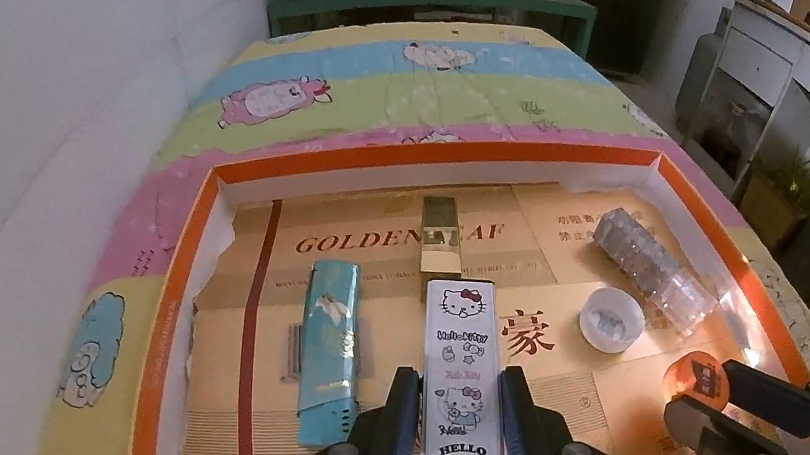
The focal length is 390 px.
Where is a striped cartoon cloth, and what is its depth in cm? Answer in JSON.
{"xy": [434, 88], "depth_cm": 34.2}
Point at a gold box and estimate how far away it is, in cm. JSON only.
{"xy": [442, 241], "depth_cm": 17.8}
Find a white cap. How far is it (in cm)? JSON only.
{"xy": [613, 320], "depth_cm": 16.9}
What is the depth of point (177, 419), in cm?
12.4
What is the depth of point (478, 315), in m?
0.134
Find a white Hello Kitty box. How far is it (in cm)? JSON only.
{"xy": [461, 355], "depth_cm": 12.5}
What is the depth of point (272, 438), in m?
0.130
